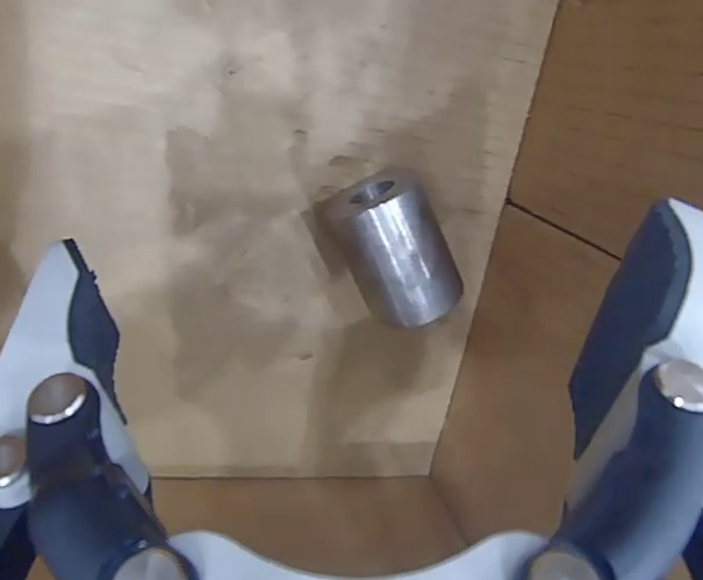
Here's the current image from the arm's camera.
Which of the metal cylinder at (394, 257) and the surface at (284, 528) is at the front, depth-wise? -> metal cylinder at (394, 257)
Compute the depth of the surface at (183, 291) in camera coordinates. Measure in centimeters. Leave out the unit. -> 22.5
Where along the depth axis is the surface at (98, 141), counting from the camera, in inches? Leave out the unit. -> 7.6
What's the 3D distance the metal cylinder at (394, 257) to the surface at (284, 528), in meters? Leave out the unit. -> 0.122
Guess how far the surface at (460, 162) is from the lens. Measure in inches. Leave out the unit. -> 9.1
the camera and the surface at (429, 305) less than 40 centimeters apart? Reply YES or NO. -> YES.
